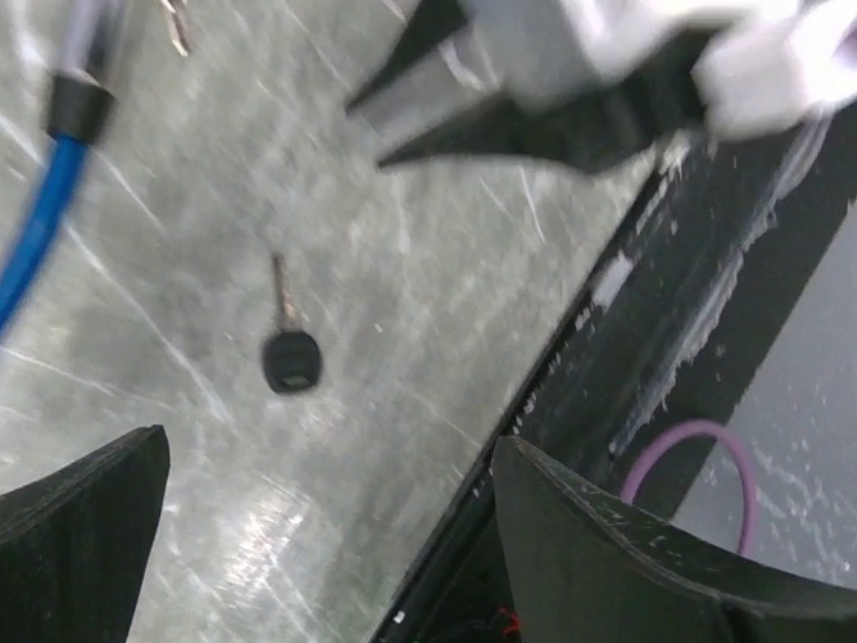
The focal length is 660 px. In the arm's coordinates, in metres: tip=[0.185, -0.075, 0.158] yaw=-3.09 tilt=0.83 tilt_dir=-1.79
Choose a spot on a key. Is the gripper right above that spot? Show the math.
Key: pixel (294, 358)
Going straight down, the gripper lands at: (245, 377)
Error right in the image ≈ 0.021 m
Error up in the image ≈ 0.009 m
Image right, in the arm's axes = (cos(yaw), sin(yaw)) = (cos(-3.09), sin(-3.09)) = (-0.999, -0.052)
Image up, in the arm's axes = (-sin(yaw), cos(yaw)) = (0.052, -0.999)
Move = error right × image right + error up × image up = 0.021 × (-0.999, -0.052) + 0.009 × (0.052, -0.999) = (-0.021, -0.010) m
New position = tip + move = (0.185, -0.075) + (-0.021, -0.010) = (0.164, -0.085) m
Distance to move = √((-0.021)² + (-0.010)²) = 0.023 m
Lined up (within 0.02 m)? 0.023 ≥ 0.02, so no
